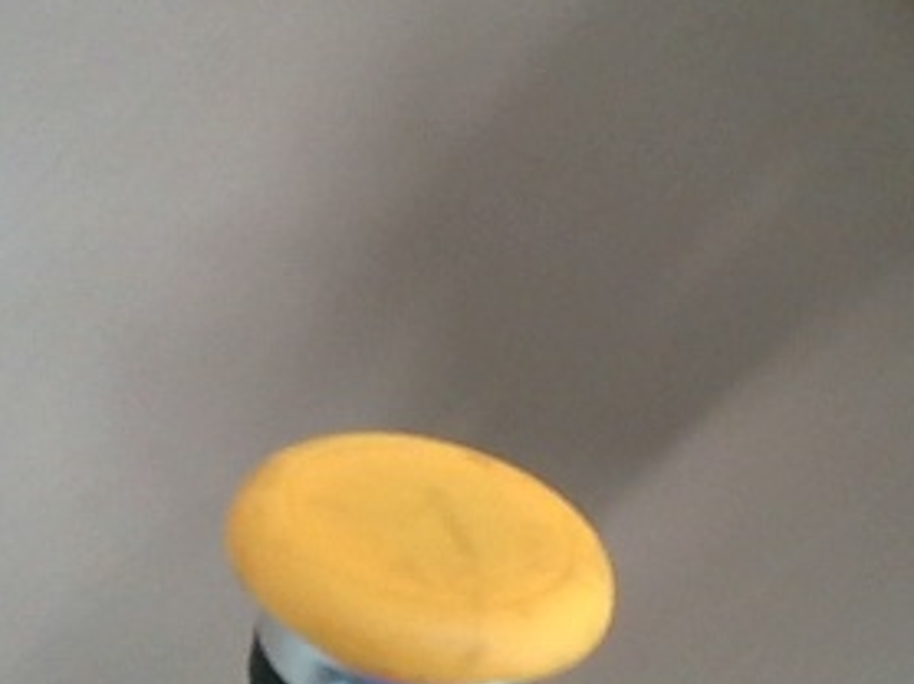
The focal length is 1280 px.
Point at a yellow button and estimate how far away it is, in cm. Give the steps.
Position in the image: (419, 560)
Edge pixels: (235, 560), (606, 560)
Span in pixels = 606 - 235 = 371 px
True span ≈ 3.6 cm
Depth = focal length · true span / span in pixels = 1280 · 3.6 / 371 = 12.4 cm
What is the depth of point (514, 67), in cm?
22.0
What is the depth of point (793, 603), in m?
0.26
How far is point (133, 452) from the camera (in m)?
0.24
